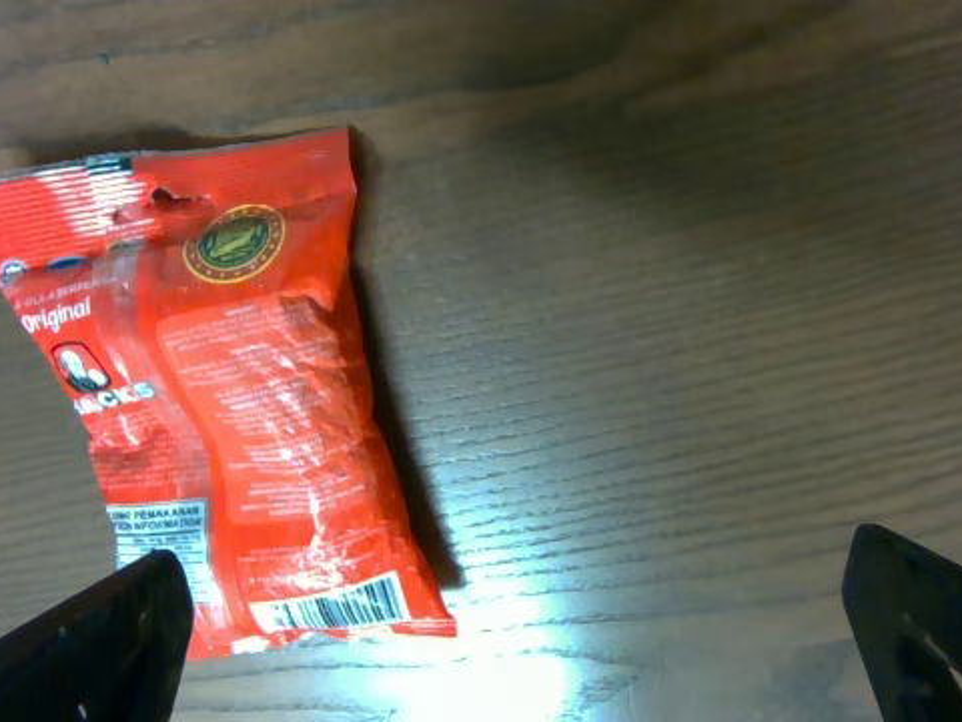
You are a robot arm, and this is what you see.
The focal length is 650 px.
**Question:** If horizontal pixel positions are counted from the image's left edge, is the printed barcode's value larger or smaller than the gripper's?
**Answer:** smaller

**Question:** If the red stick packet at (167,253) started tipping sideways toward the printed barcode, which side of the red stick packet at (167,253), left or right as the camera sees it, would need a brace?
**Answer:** right

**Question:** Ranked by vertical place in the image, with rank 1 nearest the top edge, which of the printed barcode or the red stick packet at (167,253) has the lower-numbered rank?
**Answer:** the red stick packet

